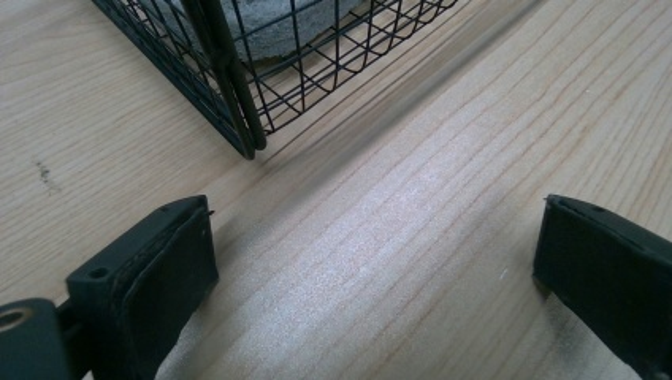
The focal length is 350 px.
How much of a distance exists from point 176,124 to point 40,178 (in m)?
0.05

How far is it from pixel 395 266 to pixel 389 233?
0.033 ft

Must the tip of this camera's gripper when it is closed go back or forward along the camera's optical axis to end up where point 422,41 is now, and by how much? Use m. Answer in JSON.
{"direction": "forward", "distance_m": 0.027}

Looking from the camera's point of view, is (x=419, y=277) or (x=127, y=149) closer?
(x=419, y=277)

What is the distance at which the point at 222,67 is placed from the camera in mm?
74

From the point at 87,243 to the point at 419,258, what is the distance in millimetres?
99

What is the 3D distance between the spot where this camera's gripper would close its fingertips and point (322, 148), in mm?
26

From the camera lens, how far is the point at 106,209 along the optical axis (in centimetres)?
10.8

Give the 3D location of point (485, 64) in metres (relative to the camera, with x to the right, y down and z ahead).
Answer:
(0.059, -0.050, 0.134)

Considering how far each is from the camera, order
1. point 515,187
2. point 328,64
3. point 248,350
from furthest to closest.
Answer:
point 328,64, point 515,187, point 248,350

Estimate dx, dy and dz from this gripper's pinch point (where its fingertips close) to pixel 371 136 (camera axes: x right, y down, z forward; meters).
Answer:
(0.003, -0.026, 0.006)

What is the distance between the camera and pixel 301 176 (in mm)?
113

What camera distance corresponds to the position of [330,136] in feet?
0.39

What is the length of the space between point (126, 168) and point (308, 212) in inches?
2.53

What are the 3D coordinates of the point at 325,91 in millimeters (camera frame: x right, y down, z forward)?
(-4, -37, 127)

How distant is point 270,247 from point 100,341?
5.1cm

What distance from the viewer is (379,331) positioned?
9.1 centimetres

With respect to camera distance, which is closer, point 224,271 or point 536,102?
point 224,271

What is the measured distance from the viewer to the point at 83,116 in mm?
125

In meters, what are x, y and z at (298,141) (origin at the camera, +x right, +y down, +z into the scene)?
(-0.013, -0.017, 0.119)

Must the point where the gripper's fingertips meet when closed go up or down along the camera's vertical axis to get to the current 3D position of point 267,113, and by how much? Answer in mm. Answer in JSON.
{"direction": "up", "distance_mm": 33}

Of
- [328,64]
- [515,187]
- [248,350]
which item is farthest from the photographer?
[328,64]

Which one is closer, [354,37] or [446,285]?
[446,285]

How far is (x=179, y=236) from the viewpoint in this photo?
70 millimetres

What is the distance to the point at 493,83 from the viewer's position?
130mm

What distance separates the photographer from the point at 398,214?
0.11 m
